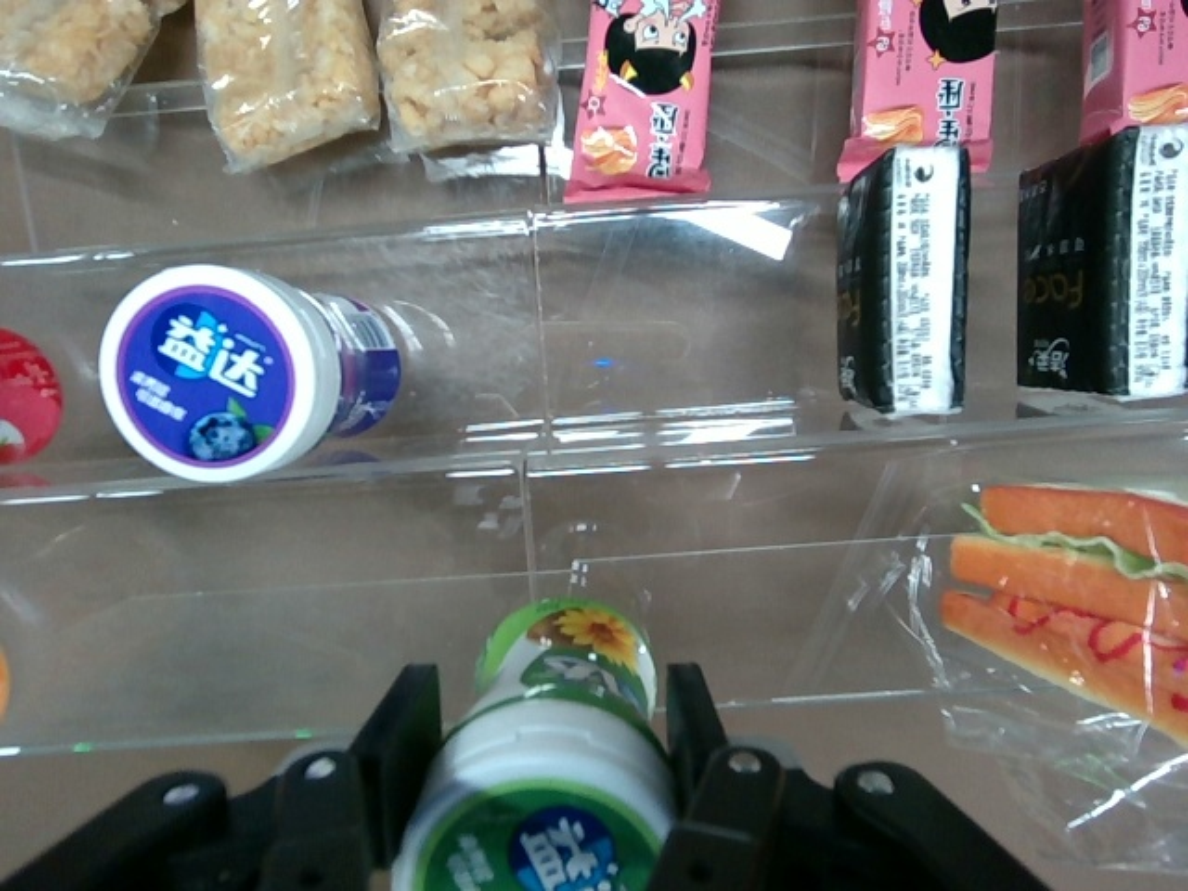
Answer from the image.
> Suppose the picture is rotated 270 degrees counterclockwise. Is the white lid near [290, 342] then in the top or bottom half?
top
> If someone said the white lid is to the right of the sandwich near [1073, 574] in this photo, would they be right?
no
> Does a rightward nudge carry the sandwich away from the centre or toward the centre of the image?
away from the centre
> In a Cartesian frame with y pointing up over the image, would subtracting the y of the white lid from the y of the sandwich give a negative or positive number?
negative
